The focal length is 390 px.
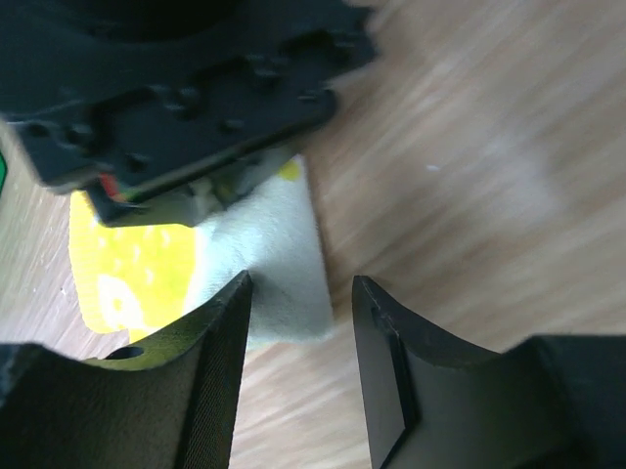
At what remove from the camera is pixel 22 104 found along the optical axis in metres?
0.063

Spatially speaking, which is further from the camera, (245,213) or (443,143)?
(245,213)

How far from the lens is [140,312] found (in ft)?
0.668

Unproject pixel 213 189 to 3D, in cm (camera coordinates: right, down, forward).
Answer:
(-3.1, -1.5, 11.9)

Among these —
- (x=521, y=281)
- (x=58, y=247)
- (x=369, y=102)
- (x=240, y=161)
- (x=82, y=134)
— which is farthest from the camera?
(x=58, y=247)

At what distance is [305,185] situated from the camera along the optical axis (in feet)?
0.511

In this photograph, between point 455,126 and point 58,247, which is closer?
point 455,126

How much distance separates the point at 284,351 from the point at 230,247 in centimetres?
5.9

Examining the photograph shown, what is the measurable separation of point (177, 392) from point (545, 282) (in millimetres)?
107

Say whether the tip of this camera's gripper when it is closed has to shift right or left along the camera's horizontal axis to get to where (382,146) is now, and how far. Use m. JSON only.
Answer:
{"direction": "right", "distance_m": 0.028}

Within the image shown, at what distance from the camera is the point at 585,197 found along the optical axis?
107 mm

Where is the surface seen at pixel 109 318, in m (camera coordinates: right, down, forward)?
(-0.116, 0.046, 0.217)

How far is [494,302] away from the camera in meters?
0.125

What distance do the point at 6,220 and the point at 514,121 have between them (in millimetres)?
446

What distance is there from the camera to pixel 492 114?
0.117 m

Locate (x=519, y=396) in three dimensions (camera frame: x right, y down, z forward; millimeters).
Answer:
(22, 17, 41)

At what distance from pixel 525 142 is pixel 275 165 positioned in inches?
3.03

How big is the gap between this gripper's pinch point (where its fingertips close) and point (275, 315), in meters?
0.020

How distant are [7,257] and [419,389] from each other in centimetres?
46.2

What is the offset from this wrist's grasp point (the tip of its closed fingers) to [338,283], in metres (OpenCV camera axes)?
(0.014, 0.001, 0.010)

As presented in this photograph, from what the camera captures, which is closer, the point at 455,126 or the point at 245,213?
the point at 455,126

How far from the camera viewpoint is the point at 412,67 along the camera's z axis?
129mm

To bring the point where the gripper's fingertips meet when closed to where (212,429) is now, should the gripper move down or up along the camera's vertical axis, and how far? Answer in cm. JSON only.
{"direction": "down", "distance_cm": 2.5}

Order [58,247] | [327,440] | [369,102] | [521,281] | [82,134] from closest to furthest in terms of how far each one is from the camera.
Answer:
[82,134], [521,281], [369,102], [327,440], [58,247]

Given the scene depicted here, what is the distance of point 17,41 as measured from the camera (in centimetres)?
6.4

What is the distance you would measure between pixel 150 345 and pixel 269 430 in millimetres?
141

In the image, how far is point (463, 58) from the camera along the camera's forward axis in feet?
0.391
